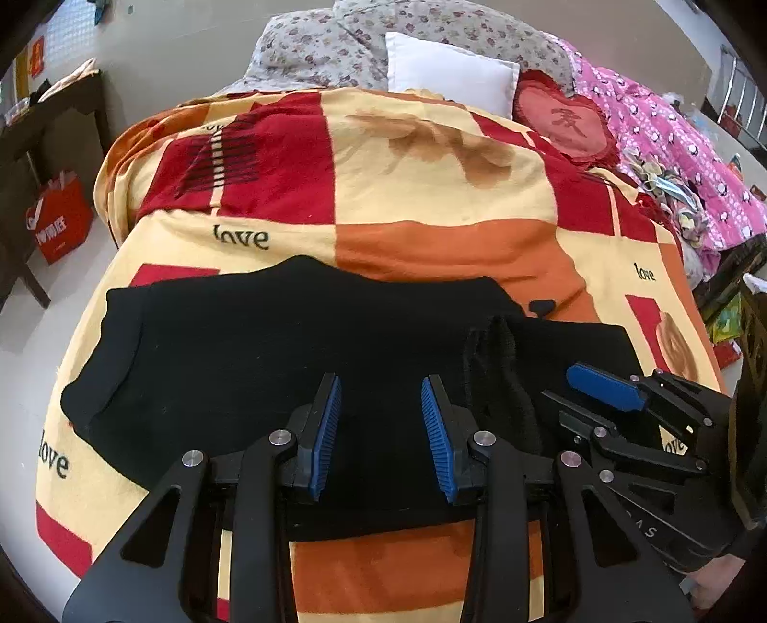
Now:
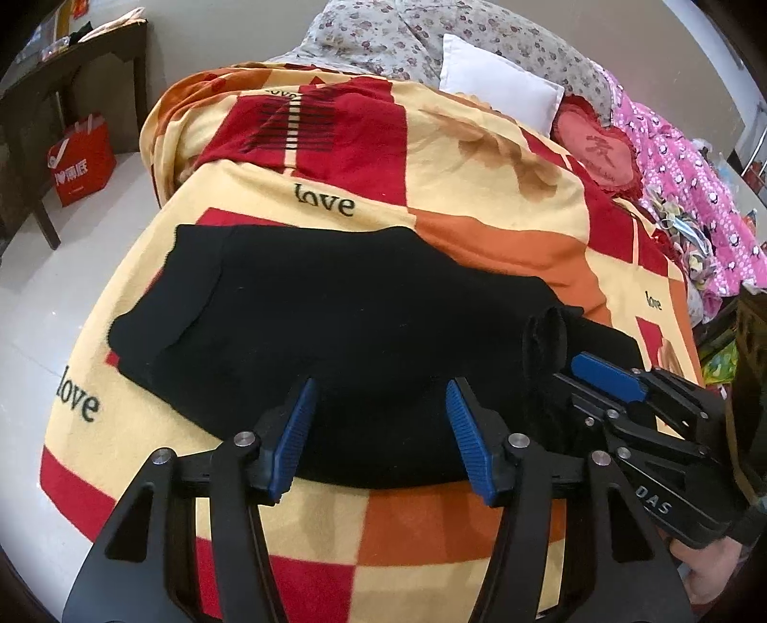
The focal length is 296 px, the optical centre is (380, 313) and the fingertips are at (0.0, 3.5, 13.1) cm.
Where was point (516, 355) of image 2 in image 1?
[458, 377]
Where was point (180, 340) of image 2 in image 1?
[110, 403]
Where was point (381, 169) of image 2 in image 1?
[309, 188]
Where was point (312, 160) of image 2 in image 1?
[237, 194]
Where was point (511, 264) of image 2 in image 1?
[462, 266]
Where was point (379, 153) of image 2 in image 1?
[307, 172]
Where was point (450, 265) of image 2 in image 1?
[362, 286]
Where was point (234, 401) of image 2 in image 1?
[153, 458]
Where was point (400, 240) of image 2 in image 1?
[298, 270]
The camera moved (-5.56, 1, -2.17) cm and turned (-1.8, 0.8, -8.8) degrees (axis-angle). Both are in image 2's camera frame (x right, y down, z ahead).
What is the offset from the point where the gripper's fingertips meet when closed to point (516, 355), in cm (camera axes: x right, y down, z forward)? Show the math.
Match in image 1: (458, 377)
Lens distortion: too large to triangulate
Estimated depth ≈ 18.0 cm
Right of the camera ≈ 9.0 cm
Down from the camera ≈ 2.8 cm
Offset = (right, down, depth) − fingertips = (9.0, 2.8, 18.0) − (0.0, 3.5, 13.1) = (9.0, -0.7, 4.9) cm
Would the fingertips close on that exact spot? no
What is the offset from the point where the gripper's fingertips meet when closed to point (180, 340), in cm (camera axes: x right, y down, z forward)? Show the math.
Match in image 1: (110, 403)
Lens distortion: too large to triangulate
Estimated depth ≈ 13.0 cm
Right of the camera ≈ -10.6 cm
Down from the camera ≈ 1.4 cm
Offset = (right, down, depth) − fingertips = (-10.6, 1.4, 13.0) − (0.0, 3.5, 13.1) = (-10.6, -2.1, -0.1) cm
Would the fingertips close on that exact spot? no
